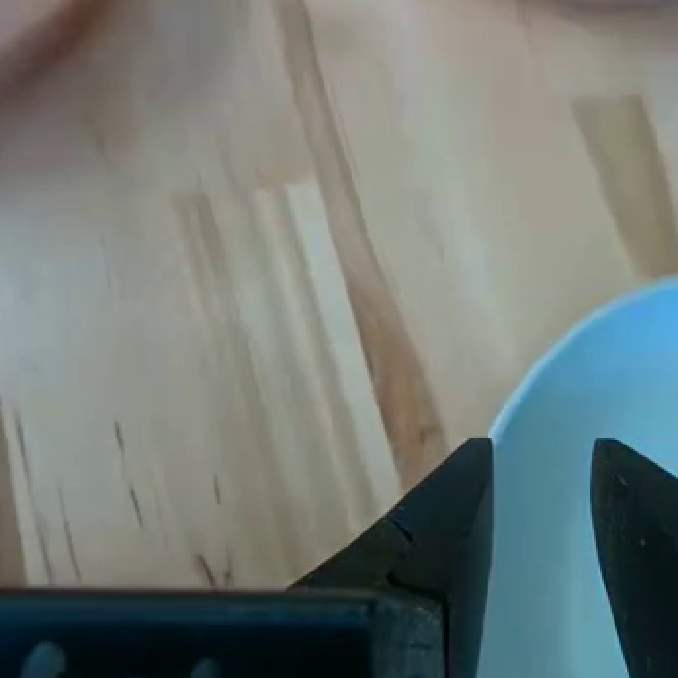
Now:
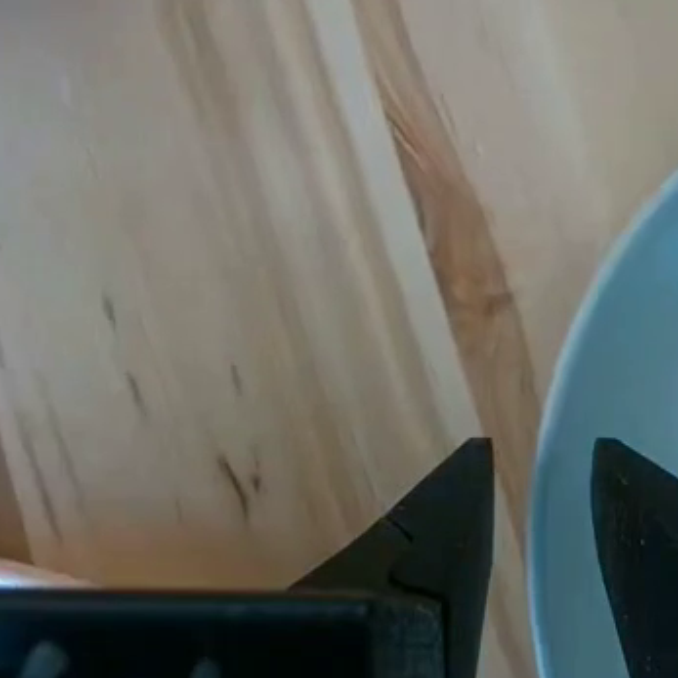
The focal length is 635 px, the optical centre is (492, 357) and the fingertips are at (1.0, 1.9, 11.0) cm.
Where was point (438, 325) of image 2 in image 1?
[381, 448]
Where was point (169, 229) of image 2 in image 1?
[172, 371]
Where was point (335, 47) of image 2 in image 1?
[310, 235]
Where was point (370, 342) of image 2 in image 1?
[326, 464]
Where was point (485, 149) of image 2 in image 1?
[422, 312]
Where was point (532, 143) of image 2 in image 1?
[459, 308]
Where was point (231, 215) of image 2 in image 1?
[222, 361]
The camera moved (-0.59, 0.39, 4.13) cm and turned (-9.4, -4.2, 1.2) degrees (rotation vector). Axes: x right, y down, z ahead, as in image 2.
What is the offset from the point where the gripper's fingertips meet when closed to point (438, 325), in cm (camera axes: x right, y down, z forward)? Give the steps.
In image 1: (381, 448)
Lens distortion: small
With the camera's turn undone = (381, 448) rotated by (9.4, 4.2, -1.2) degrees = (430, 345)
Shift in y = 345 - 325 = 20 px
Pixels from centre = 345 - 357 = -12 px
Depth = (focal length · move down - pixels from centre · move ahead) / shift = (635 · 0.39 - (-12) · 4.13) / 20 = (247.65 - (-49.56)) / 20 = 297.21 / 20 = 14.9 cm
Right of the camera = (x - centre x) · depth / focal length = (438 - 492) · 14.9 / 635 = -1.3 cm
Down from the camera = (y - centre y) · depth / focal length = (325 - 357) · 14.9 / 635 = -0.8 cm
From the fingertips = (right, down, depth) - fingertips = (-1.3, -0.8, 14.9) - (1.0, 1.9, 11.0) = (-2.3, -2.7, 3.9) cm
Between the fingers? no
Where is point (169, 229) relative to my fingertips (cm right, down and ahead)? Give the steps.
In image 1: (172, 371)
Lens distortion: small
With the camera's turn undone = (172, 371) rotated by (9.4, 4.2, -1.2) degrees = (225, 274)
Shift in x = 225 - 169 = 56 px
Pixels from centre = 225 - 492 = -267 px
Depth = (focal length · move right - pixels from centre · move ahead) / shift = (635 · (-0.59) - (-267) · 4.13) / 56 = (-374.65 - (-1102.71)) / 56 = 728.06 / 56 = 13.0 cm
Right of the camera = (x - centre x) · depth / focal length = (169 - 492) · 13.0 / 635 = -6.6 cm
Down from the camera = (y - centre y) · depth / focal length = (229 - 357) · 13.0 / 635 = -2.6 cm
From the fingertips = (right, down, depth) - fingertips = (-6.6, -2.6, 13.0) - (1.0, 1.9, 11.0) = (-7.6, -4.5, 2.0) cm
Between the fingers? no
